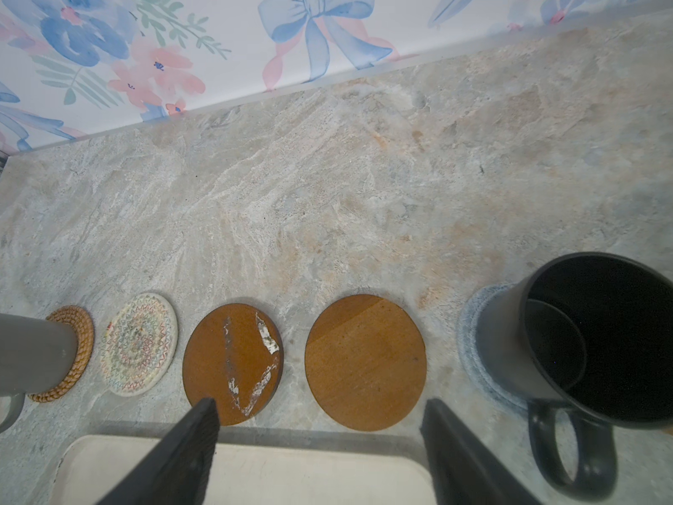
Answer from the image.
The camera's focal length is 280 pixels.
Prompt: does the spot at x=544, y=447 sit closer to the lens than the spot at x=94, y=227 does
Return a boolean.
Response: True

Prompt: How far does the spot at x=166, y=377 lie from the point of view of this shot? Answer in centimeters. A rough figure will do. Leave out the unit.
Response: 30

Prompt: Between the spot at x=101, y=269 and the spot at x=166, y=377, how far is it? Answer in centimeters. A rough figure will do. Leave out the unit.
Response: 19

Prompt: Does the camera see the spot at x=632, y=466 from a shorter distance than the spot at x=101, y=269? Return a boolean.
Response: True

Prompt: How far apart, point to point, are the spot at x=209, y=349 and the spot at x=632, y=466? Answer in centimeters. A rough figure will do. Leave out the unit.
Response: 35

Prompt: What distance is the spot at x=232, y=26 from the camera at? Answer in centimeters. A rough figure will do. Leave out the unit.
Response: 36

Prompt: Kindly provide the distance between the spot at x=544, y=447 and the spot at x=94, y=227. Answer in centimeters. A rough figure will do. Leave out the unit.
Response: 56

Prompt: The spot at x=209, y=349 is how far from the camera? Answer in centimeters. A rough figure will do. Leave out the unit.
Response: 29

